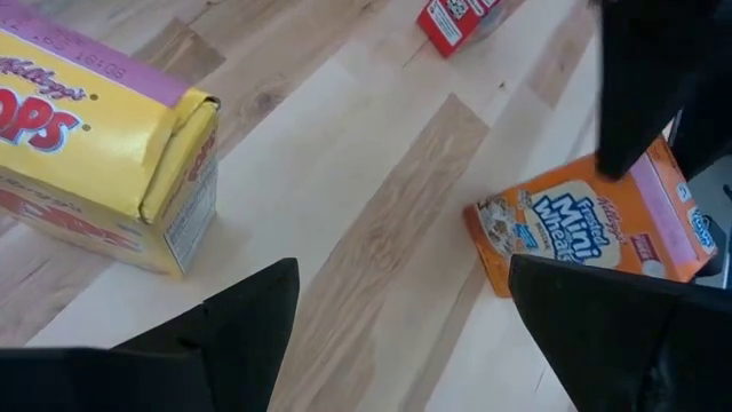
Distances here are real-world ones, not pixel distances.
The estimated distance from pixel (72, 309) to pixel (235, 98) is 14 cm.
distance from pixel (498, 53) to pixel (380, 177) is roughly 18 cm
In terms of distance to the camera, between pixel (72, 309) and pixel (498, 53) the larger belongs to pixel (498, 53).
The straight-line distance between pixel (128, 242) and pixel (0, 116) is 5 cm.
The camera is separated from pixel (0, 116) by 8 cm.
